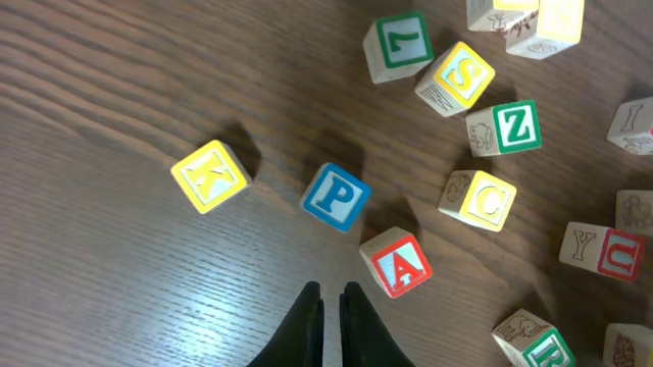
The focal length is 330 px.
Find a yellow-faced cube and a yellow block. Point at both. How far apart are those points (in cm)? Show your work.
Yellow-faced cube: pixel (209, 173), depth ≈ 17.8 cm
Yellow block: pixel (463, 74), depth ≈ 19.6 cm
Offset in the image plane ≈ 15.6 cm
Depth offset = 19.6 - 17.8 = 1.8 cm
Straight-line distance = √(offset in the image plane² + depth offset²) = √(15.6² + 1.8²) = 15.7 cm
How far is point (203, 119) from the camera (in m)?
0.206
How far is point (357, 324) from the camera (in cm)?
6.8
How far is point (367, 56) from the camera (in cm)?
21.6
